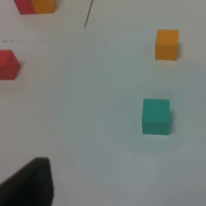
From the wrist camera, does the green block near (155, 116) show up left or right of the gripper?
right
how far sideways is the orange block near (167, 44) from the tool tip
[metres] Round it.
0.07 m right
How much distance separates the camera from the orange block near (167, 44), in metres? Round it.
0.48 m
Are my fingertips within 0.2 m of the red block near (5, 64)? Reply YES or NO.
NO
Tell me how much farther the gripper must advance to line up with the green block near (155, 116). [metres] Round it.
0.25 m
